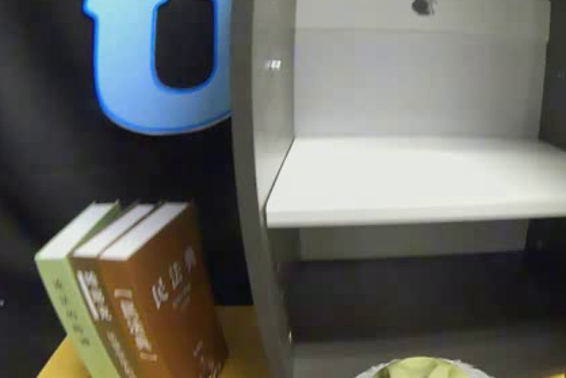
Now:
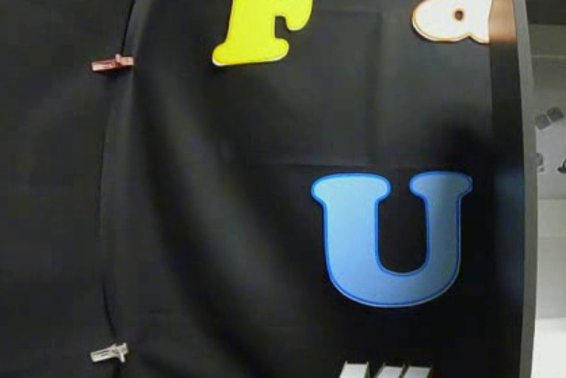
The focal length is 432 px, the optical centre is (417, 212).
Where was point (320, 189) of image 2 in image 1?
[93, 1]
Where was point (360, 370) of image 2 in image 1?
[100, 212]
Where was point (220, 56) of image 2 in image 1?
out of view
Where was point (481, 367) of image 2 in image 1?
hidden
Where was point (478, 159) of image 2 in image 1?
out of view
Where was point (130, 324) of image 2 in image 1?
out of view
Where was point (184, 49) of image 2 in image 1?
out of view
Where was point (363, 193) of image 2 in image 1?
out of view
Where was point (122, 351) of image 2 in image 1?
out of view
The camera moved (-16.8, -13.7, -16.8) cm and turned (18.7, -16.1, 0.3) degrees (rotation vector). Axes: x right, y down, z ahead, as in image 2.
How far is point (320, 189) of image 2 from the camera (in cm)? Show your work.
Same point in image 1: (93, 1)
Lens distortion: too large to triangulate
Estimated depth ≈ 87.7 cm
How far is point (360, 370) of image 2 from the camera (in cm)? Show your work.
Same point in image 1: (100, 212)
Lens distortion: too large to triangulate
Estimated depth ≈ 67.3 cm
